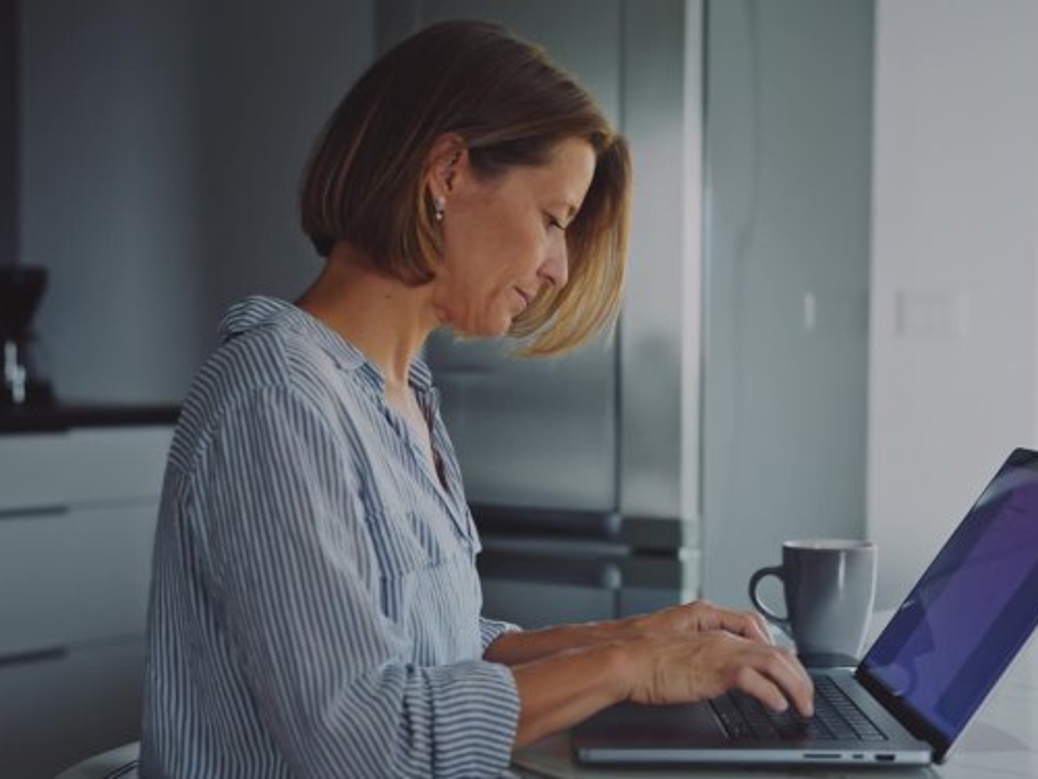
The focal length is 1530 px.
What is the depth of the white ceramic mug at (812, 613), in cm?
142.9
